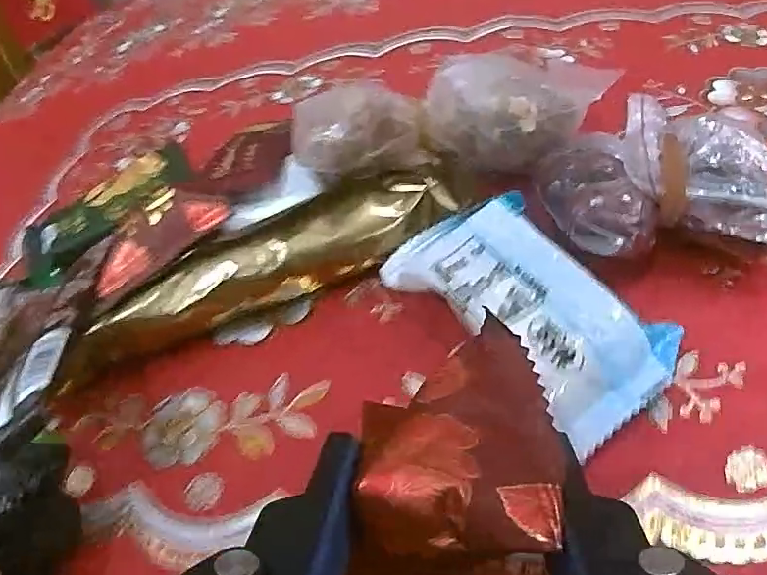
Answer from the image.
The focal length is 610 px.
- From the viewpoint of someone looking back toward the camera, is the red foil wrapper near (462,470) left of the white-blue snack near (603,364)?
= no
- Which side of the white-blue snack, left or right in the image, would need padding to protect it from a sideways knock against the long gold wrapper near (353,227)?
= left
